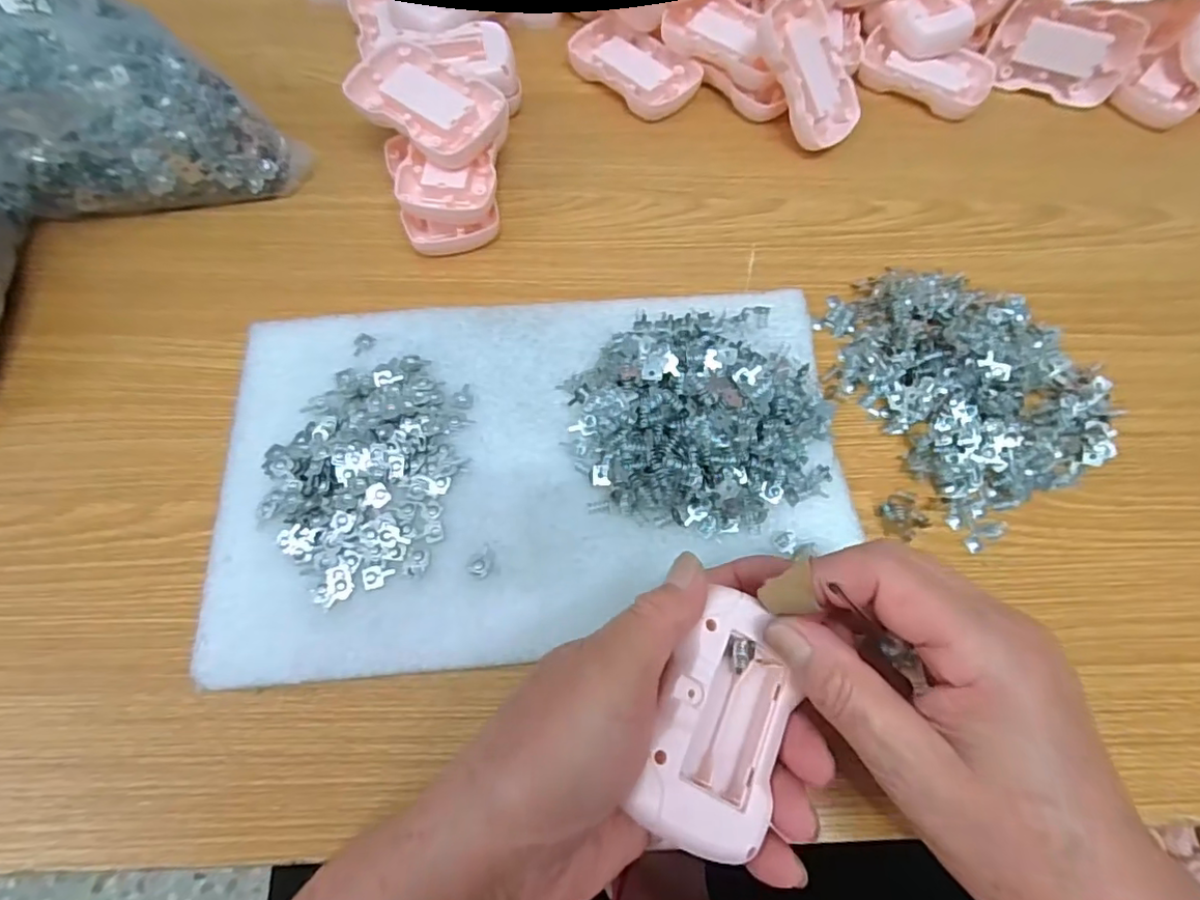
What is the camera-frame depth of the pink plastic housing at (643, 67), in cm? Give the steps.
Edge pixels: (572, 35), (689, 100)
Physical size across the line of sight ≈ 9.1 cm
Size in pixels = √((689 - 572)² + (100 - 35)²) = 134 px
Focal length ≈ 610 px
Distance = focal length · physical size / size in pixels = 610 · 9.1 / 134 = 41.4 cm
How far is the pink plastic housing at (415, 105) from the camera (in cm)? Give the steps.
Edge pixels: (367, 57), (496, 144)
Physical size across the line of sight ≈ 8.9 cm
Size in pixels = √((496 - 367)² + (144 - 57)²) = 156 px
Distance = focal length · physical size / size in pixels = 610 · 8.9 / 156 = 34.8 cm
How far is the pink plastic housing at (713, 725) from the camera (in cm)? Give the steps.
Edge pixels: (750, 594), (672, 849)
Physical size across the line of sight ≈ 9.4 cm
Size in pixels = √((750 - 672)² + (849 - 594)²) = 267 px
Distance = focal length · physical size / size in pixels = 610 · 9.4 / 267 = 21.5 cm
